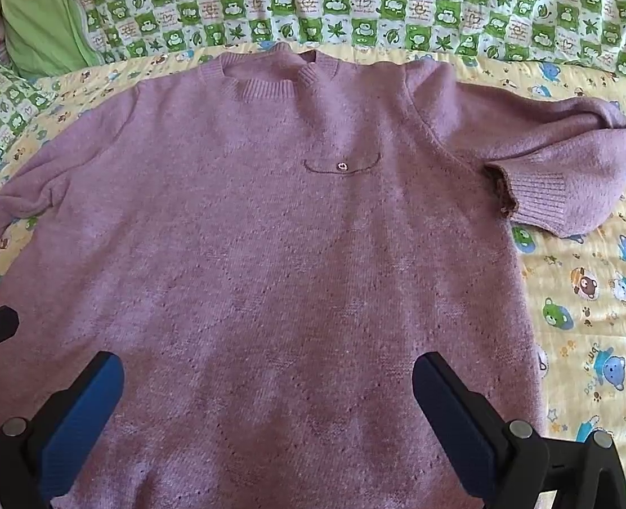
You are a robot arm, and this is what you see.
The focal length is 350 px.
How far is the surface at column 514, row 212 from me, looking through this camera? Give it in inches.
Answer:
around 9.4 inches
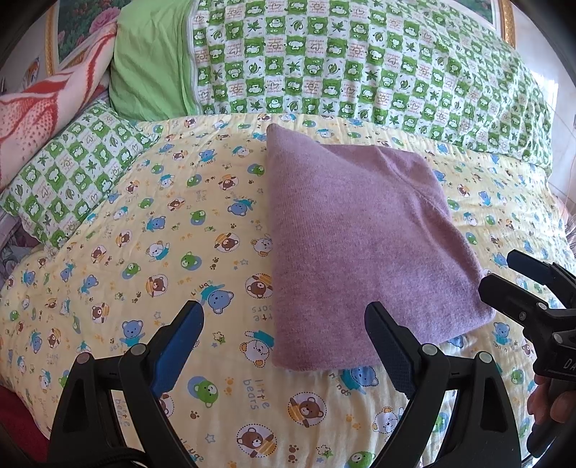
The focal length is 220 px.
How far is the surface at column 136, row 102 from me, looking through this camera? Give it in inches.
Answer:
around 15.4 inches
